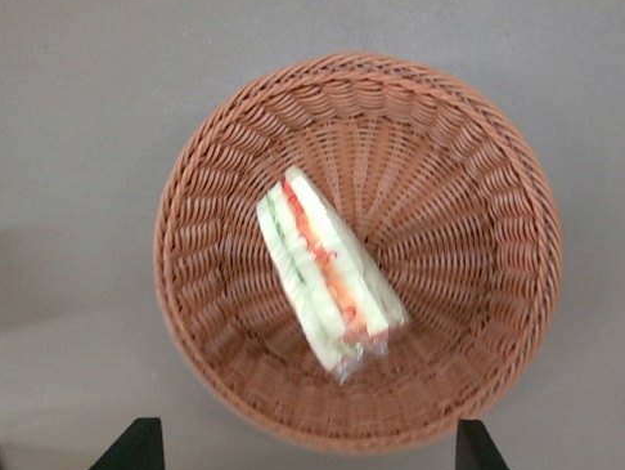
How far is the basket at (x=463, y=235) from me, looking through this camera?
37.9 cm.

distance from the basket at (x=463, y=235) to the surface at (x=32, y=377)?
39.8 cm.

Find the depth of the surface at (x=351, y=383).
41.1 cm.

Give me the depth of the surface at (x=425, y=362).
40.4 cm.

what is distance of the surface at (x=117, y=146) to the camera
41.6 cm.

